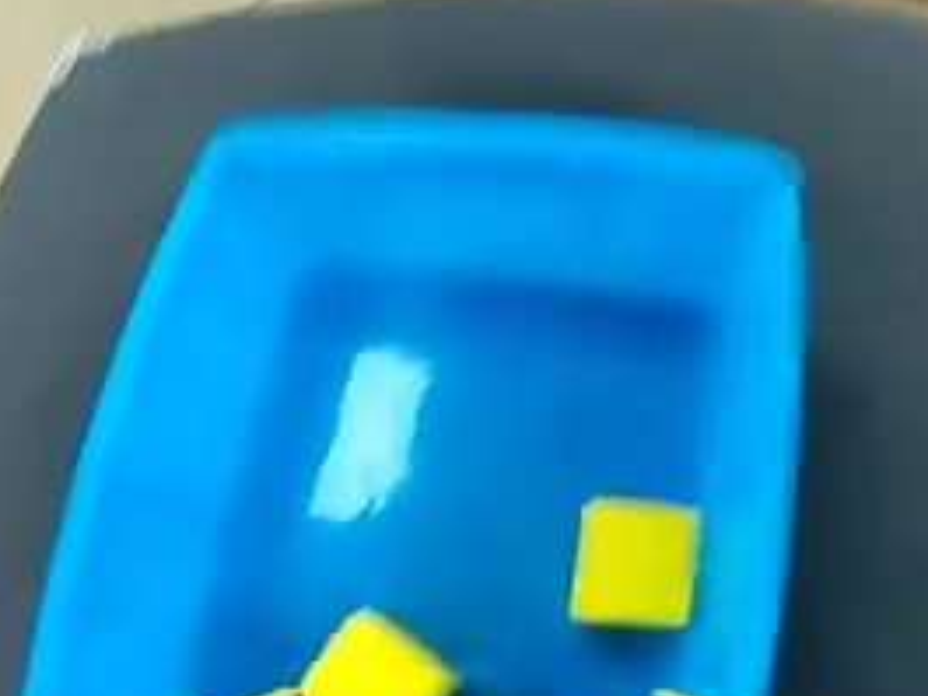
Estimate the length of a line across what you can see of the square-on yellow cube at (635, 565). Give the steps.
Real span ≈ 3.4 cm
Opposite edges: (630, 627), (642, 501)
Apparent span = √((642 - 630)² + (627 - 501)²) = 127 px
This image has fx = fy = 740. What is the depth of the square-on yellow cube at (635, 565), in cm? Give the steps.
Distance from the camera = focal length · real span / apparent span = 740 · 3.4 / 127 = 19.8 cm
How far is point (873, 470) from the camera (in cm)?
21.1
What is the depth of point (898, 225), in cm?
23.7
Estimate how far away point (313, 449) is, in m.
0.238
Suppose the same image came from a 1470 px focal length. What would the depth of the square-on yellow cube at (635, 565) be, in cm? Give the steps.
Distance from the camera = focal length · real span / apparent span = 1470 · 3.4 / 127 = 39.4 cm
